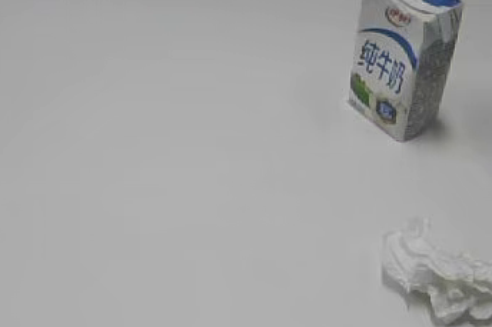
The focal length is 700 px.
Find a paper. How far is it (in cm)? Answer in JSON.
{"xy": [465, 286], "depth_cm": 39.4}
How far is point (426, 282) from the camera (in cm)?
39.7
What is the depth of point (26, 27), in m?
0.599
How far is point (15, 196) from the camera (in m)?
0.459
